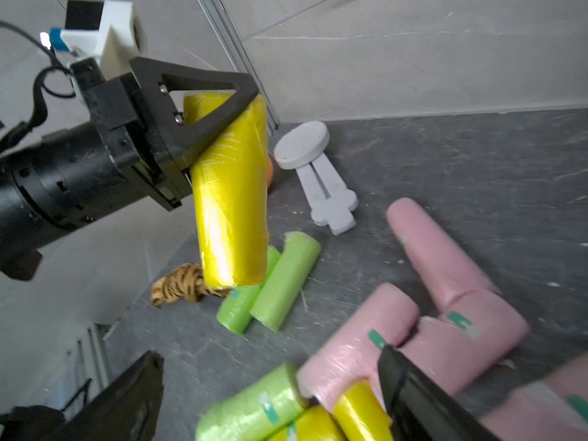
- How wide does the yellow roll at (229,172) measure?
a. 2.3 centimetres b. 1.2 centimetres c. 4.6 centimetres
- c. 4.6 centimetres
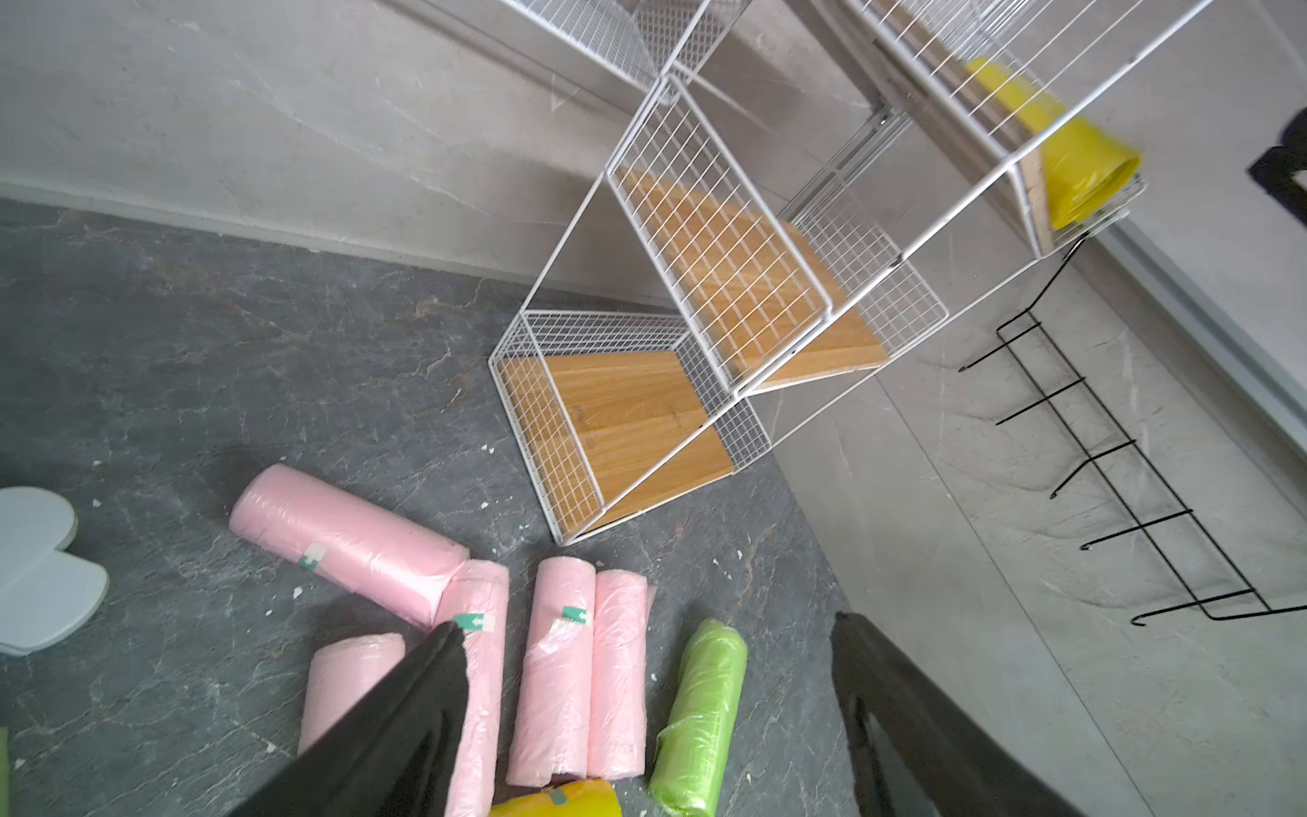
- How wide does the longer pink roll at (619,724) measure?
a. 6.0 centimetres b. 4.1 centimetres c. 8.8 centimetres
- b. 4.1 centimetres
